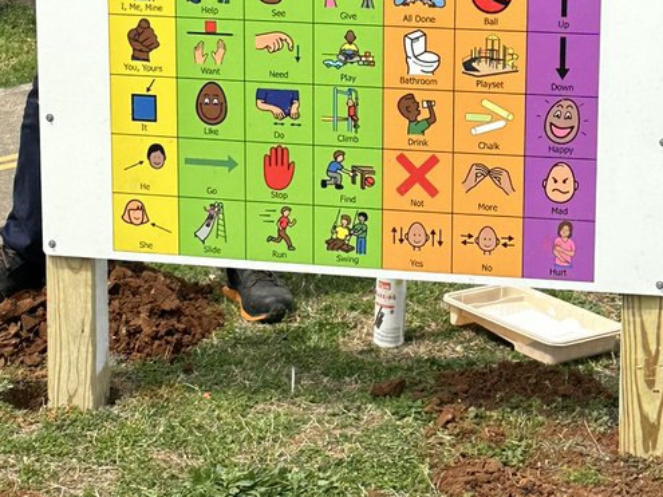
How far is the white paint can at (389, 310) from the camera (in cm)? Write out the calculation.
Edge pixels: (390, 279), (388, 350)
Actual span ≈ 20.9 cm
Apparent span = √((390 − 388)² + (350 − 279)²) = 71 px
Focal length ≈ 1790 px
Distance = focal length × actual span / apparent span = 1790 × 20.9 / 71 = 526.9 cm
